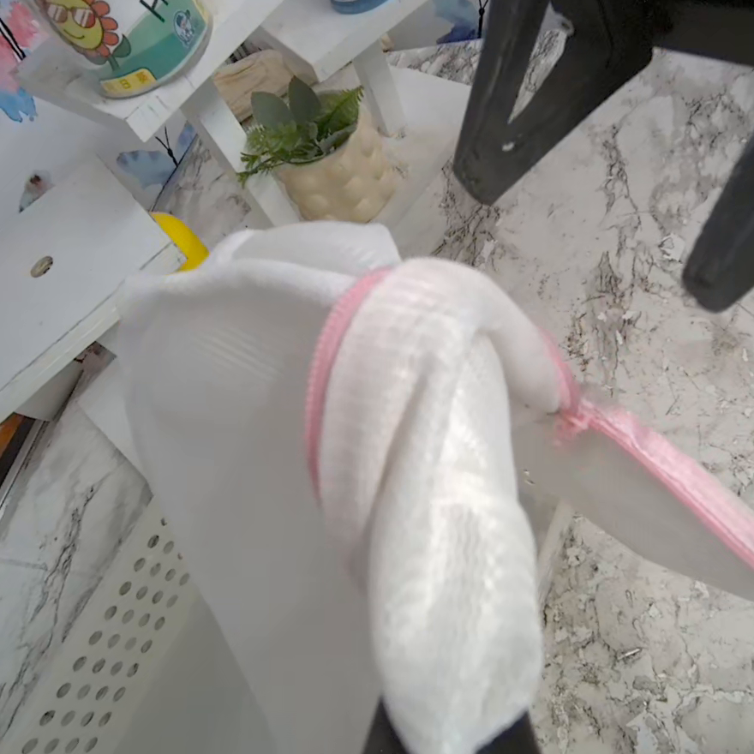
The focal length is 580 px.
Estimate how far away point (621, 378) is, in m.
0.426
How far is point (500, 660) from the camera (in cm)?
6.7
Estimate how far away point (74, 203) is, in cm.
42.4
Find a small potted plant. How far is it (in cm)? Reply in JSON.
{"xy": [310, 141], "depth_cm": 47.6}
